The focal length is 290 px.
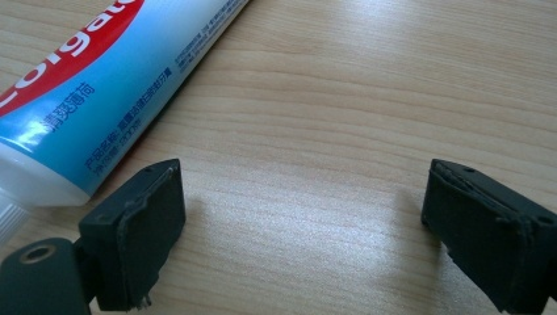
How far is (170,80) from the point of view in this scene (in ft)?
0.372

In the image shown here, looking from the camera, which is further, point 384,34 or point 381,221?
point 384,34

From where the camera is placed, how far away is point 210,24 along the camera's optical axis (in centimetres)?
12.8

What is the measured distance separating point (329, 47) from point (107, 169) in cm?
11.4

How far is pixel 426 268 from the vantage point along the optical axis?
0.319ft

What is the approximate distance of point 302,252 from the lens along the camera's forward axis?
0.100 metres

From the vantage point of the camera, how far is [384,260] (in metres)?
0.098

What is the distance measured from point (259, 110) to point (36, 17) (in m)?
0.140

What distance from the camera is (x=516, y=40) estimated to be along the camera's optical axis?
0.146 m

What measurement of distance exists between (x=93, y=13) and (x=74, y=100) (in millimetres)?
102

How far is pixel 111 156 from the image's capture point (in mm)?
98

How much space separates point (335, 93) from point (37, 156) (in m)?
0.111

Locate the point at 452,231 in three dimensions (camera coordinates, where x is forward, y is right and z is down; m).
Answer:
(0.078, 0.048, 0.021)

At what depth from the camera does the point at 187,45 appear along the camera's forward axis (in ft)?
0.386

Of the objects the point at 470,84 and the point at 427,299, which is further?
the point at 470,84

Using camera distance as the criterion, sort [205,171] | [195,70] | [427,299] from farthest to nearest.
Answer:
[195,70] > [205,171] > [427,299]

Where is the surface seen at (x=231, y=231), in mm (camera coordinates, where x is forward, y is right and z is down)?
(103, -17, 27)

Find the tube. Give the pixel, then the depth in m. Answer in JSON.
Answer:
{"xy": [86, 84], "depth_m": 0.090}
